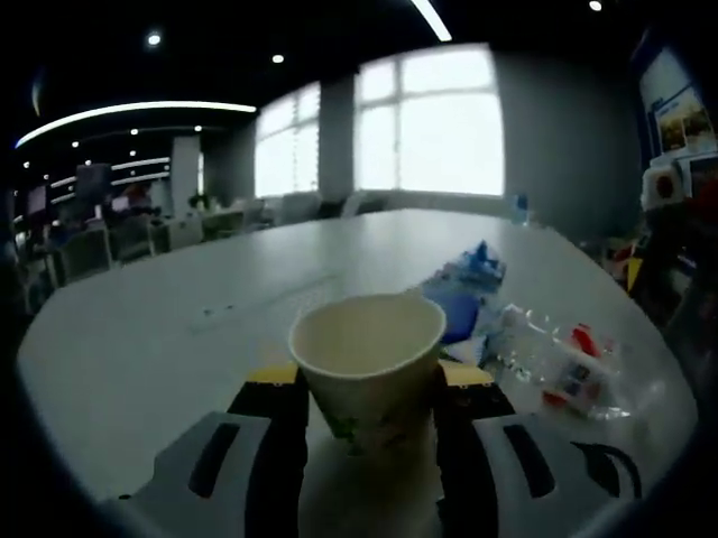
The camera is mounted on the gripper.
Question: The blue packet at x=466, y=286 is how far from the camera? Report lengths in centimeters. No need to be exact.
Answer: About 32 centimeters

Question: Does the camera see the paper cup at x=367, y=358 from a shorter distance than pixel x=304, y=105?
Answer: Yes

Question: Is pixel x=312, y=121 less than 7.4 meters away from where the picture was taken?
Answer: Yes

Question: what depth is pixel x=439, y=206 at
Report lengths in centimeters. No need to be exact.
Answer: About 235 centimeters

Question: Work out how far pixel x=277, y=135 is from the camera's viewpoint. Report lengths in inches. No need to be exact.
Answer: About 136 inches

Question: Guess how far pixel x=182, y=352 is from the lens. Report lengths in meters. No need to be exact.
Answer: About 0.17 meters

